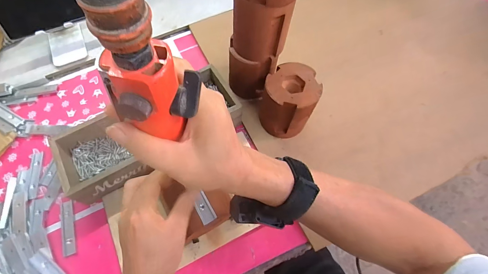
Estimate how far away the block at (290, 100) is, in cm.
40.5
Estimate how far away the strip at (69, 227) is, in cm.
38.4
